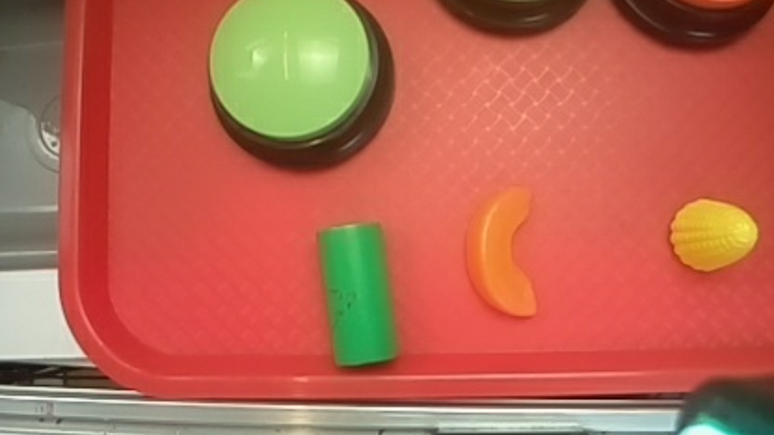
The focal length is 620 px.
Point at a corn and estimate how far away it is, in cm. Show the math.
Position in the image: (711, 235)
Edge pixels: (670, 235), (758, 235)
Span in pixels = 758 − 670 = 88 px
Real span ≈ 3.8 cm
Depth = focal length × real span ÷ span in pixels = 620 × 3.8 ÷ 88 = 26.8 cm
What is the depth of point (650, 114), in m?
0.29
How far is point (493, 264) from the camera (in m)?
0.28
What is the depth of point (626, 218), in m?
0.29
